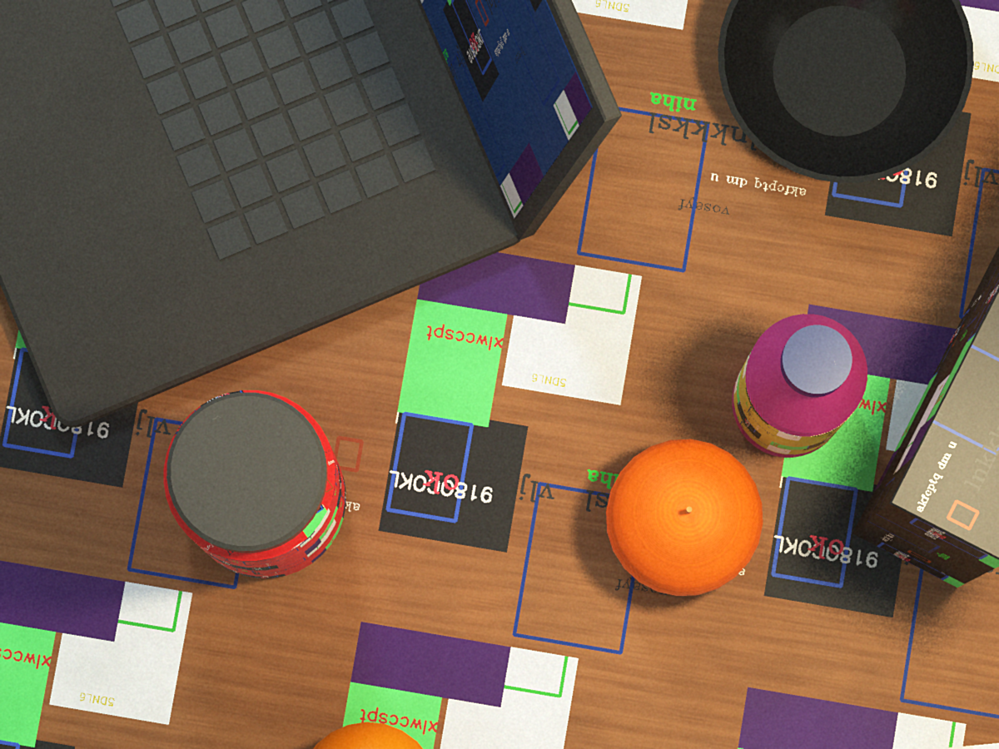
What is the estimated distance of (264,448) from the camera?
154.6 centimetres

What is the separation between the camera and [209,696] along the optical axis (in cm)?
167.0

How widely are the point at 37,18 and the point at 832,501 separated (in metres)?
0.444

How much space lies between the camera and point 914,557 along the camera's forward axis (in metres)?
1.647

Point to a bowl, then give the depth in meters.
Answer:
(846, 81), 1.702 meters

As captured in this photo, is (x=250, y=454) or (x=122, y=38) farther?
(x=122, y=38)

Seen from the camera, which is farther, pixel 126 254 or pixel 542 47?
pixel 126 254

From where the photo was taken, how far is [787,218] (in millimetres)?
1698

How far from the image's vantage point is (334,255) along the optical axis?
1684mm

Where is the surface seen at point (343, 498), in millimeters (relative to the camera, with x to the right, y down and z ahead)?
(-72, 58, 1647)

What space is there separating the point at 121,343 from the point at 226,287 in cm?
5.6

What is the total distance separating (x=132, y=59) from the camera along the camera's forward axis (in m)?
1.696

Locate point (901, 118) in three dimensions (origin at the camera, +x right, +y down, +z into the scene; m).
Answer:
(0.192, -0.122, 1.696)

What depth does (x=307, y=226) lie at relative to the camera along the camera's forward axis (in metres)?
1.685

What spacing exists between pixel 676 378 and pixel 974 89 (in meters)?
0.201

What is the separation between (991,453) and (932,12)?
0.266 meters

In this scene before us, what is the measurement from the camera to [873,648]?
167.2cm
